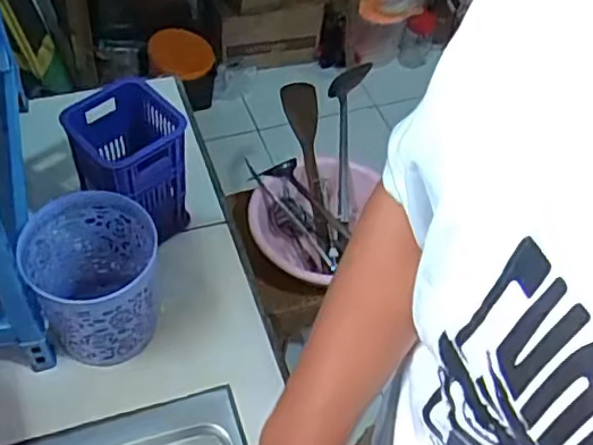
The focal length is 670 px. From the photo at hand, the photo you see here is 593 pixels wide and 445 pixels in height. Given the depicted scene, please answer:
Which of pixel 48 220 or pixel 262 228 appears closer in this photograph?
pixel 48 220

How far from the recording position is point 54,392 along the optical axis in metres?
0.67

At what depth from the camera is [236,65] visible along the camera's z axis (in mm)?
2149

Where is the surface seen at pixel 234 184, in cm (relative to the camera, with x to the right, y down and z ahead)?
(-19.4, -11.8, 208.7)

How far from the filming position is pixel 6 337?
611mm

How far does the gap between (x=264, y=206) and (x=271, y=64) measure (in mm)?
1127

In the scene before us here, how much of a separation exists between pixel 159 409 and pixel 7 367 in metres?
0.16

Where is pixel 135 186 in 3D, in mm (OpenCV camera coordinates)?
(-165, -37, 681)

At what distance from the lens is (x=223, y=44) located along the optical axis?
206.5 centimetres

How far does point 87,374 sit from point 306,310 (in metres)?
0.55

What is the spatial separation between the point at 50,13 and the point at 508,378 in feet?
5.56

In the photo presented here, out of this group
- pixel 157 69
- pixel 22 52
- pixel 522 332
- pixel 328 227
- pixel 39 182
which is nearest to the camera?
pixel 522 332

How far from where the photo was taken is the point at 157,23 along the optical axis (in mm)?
2263

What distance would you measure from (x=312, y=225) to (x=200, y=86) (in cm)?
97.1

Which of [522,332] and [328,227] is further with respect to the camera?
[328,227]

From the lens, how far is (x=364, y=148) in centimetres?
219.5

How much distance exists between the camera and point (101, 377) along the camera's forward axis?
686 millimetres

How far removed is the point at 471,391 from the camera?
1.119 feet

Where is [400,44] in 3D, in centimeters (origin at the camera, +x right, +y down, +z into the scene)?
(35.1, -59.8, 228.9)

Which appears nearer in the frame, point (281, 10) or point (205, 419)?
point (205, 419)

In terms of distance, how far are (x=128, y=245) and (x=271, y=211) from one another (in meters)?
0.56

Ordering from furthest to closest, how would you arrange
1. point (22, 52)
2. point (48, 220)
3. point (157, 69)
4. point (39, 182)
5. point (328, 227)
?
point (157, 69) > point (22, 52) > point (328, 227) > point (39, 182) > point (48, 220)

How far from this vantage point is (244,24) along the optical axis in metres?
2.05
